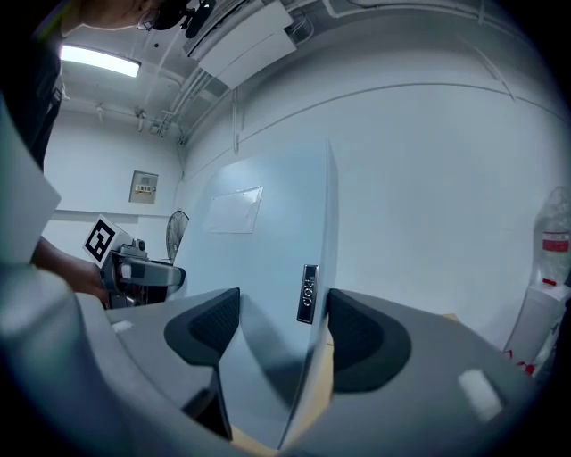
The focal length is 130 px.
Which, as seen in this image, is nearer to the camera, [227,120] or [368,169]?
[368,169]

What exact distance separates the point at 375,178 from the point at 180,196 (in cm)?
285.5

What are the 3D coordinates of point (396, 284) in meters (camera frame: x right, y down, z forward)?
(0.563, 0.292, 0.523)

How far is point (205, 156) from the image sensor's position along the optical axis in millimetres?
1643

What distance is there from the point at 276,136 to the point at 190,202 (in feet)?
5.511

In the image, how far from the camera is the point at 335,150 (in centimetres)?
71.2

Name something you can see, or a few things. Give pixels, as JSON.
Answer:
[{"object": "folder", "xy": [260, 260]}]

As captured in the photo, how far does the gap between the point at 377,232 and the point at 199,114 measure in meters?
2.753

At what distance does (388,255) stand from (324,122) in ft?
2.893

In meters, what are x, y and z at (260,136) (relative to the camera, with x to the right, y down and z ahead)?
(-0.195, -0.785, 1.050)

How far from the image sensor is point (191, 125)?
1.770 metres

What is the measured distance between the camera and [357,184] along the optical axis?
0.648 metres

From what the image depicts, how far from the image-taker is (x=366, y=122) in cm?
60.1

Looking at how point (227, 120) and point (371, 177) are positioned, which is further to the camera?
point (227, 120)

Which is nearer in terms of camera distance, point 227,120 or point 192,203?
point 227,120

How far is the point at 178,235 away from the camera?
125.1 centimetres

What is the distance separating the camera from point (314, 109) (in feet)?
2.556

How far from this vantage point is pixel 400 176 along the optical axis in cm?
52.6
